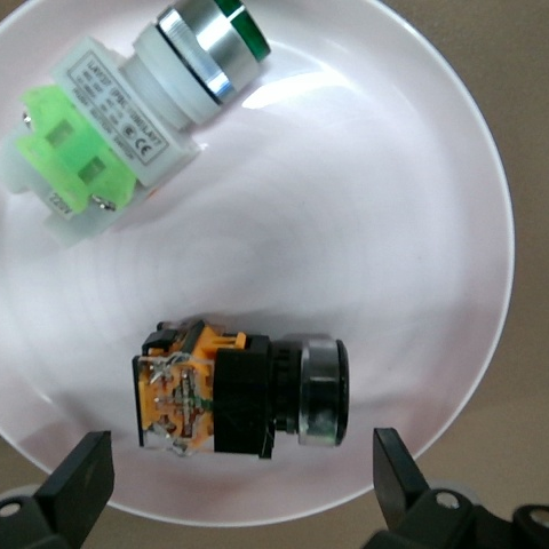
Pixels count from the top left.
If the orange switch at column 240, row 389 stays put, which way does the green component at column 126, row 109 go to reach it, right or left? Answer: right
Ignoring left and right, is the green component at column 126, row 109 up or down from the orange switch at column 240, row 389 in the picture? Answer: up
